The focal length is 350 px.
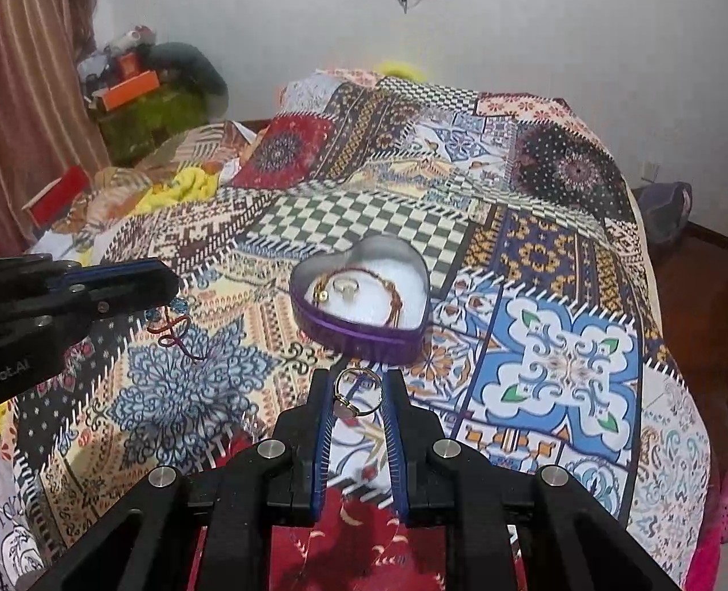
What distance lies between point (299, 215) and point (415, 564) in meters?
0.32

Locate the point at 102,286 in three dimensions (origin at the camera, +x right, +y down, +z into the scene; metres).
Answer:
(-0.103, -0.004, 0.112)

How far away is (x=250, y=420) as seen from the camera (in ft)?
0.65

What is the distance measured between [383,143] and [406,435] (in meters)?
0.60

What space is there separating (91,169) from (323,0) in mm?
1441

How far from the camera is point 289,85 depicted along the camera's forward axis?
2.306ft

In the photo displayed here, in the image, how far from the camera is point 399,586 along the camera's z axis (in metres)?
0.11

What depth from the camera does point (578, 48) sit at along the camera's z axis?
935 millimetres

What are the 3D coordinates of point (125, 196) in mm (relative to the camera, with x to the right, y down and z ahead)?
(-675, -284, 809)

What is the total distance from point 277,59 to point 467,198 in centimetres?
149.8

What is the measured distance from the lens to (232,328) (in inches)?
9.88

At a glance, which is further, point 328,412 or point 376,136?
point 376,136

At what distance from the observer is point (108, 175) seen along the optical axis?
0.89m

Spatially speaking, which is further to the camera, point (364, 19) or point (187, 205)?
point (364, 19)

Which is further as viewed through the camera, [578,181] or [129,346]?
[578,181]

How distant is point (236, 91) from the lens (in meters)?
1.52

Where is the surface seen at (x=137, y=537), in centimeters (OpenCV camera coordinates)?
(-4.2, 4.6, 4.4)

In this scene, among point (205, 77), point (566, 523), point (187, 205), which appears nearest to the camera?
point (566, 523)

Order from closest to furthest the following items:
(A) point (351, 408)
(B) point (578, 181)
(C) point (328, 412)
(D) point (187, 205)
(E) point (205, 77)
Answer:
(C) point (328, 412) → (A) point (351, 408) → (D) point (187, 205) → (B) point (578, 181) → (E) point (205, 77)

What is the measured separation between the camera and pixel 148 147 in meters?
1.17

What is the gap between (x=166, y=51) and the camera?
1.17 m

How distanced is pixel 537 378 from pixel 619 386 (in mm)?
71

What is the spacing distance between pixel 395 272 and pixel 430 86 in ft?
2.43
